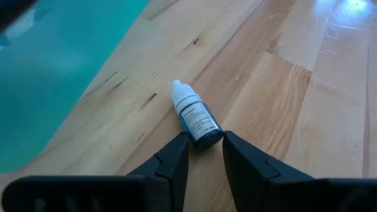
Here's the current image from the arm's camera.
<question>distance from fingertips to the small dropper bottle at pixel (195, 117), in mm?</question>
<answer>16</answer>
